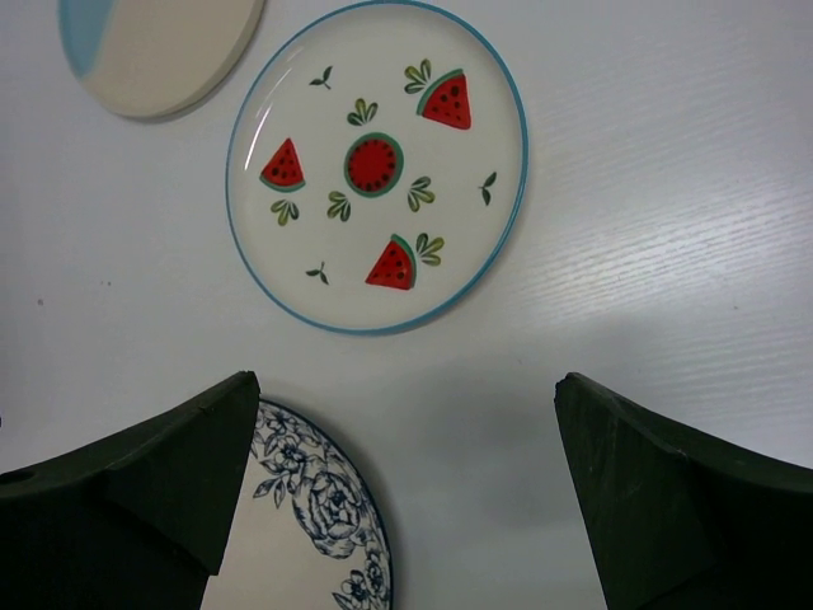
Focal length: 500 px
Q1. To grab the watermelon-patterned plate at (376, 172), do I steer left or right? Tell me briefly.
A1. The watermelon-patterned plate at (376, 172) lies to the gripper's left.

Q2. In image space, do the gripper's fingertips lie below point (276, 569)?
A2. No.

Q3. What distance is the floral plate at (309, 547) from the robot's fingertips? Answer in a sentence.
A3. The distance separating the floral plate at (309, 547) from the fingertips is 23.9 cm.

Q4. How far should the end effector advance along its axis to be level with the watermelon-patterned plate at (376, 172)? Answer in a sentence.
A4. In the pointing direction, the distance still to close between the jaws and the watermelon-patterned plate at (376, 172) is 19.5 cm.

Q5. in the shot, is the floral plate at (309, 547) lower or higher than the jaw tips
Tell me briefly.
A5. The floral plate at (309, 547) is lower in the shot.

